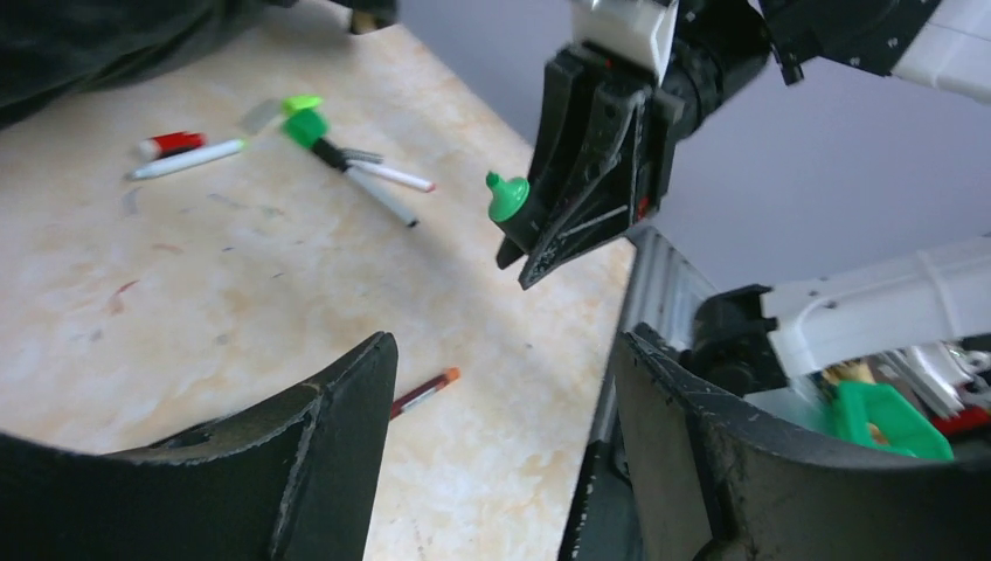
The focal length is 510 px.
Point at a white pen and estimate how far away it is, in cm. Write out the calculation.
Location: (212, 152)
Endpoints: (128, 176), (244, 143)
Size in pixels = √((244 - 128)² + (176 - 143)²) = 121 px
Actual size ≈ 7.8 cm
Distance from the camera = focal length · actual size / size in pixels = 510 · 7.8 / 121 = 32.9 cm
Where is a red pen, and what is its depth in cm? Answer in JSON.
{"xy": [410, 400], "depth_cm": 34.1}
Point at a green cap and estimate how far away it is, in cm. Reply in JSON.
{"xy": [511, 192], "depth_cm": 25.5}
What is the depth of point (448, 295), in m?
0.424
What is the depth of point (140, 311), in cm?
27.4
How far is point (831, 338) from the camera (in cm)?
37.5
